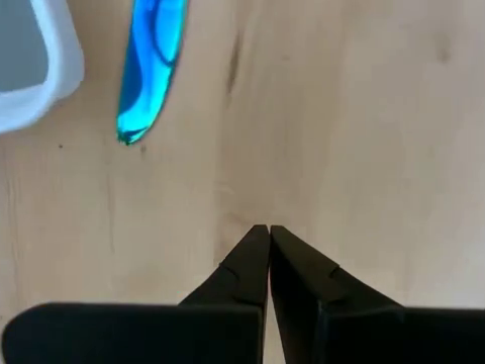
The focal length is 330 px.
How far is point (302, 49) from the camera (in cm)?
14.0
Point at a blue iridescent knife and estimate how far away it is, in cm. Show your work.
Position in the image: (159, 14)
Endpoints: (125, 67), (173, 74)
Apparent size = √((173 − 125)² + (74 − 67)²) = 49 px
Actual size ≈ 2.0 cm
Depth = focal length × actual size / apparent size = 330 × 2.0 / 49 = 13.5 cm
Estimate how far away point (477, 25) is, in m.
0.139
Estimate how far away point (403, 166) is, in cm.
15.5
